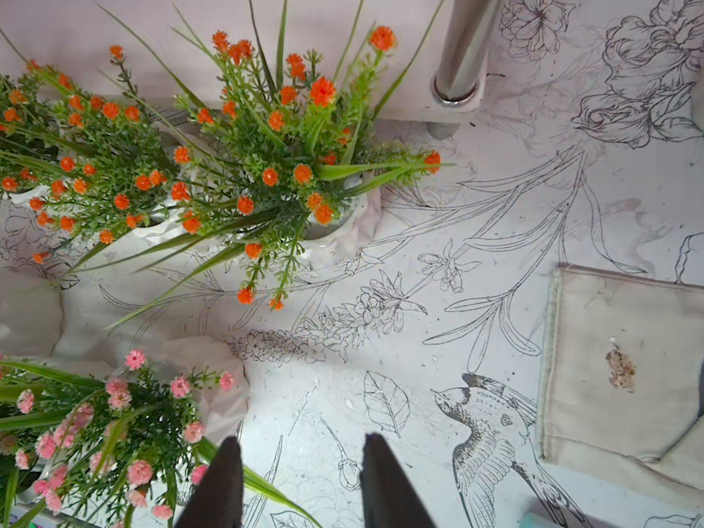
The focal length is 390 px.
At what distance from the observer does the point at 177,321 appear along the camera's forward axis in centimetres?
35.1

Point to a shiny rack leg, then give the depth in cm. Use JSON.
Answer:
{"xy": [471, 4], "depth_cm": 19.3}

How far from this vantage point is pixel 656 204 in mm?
315

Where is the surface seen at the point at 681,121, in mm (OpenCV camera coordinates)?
(239, -99, 318)

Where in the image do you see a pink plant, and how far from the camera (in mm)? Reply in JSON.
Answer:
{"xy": [56, 440], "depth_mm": 182}

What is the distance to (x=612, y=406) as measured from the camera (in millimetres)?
303

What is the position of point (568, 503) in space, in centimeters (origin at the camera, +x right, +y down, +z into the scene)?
(14.6, 15.3, 30.5)

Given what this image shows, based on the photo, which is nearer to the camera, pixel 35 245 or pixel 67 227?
pixel 67 227

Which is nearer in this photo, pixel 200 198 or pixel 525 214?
pixel 200 198

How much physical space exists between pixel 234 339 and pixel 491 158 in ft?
0.849

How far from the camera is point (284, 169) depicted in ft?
0.643

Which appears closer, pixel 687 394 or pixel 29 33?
pixel 687 394

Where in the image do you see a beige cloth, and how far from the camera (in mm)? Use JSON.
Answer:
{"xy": [657, 379], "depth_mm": 301}

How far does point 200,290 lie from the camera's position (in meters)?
0.351

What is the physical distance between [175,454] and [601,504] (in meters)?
0.285

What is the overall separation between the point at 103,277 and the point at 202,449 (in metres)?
0.244

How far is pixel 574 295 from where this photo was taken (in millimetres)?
308

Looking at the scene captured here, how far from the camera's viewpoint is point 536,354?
1.033 ft

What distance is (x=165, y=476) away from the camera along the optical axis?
0.195 m

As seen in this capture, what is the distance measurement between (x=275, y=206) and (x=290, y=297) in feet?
0.487
